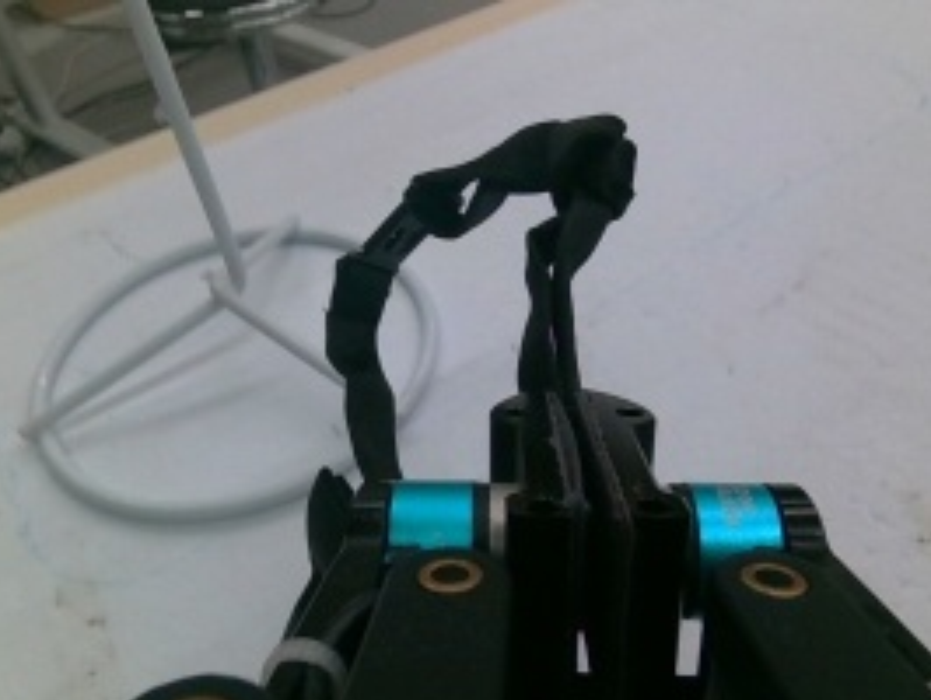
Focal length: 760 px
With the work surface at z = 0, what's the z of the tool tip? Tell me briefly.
To bring its tips level with the work surface, the hand must descend 9.0 cm.
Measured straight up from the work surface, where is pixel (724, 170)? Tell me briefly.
Measured up from the work surface, pixel (724, 170) is at 0.0 cm.
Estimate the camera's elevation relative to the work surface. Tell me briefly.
The lens's height over the work surface is 18.2 cm.
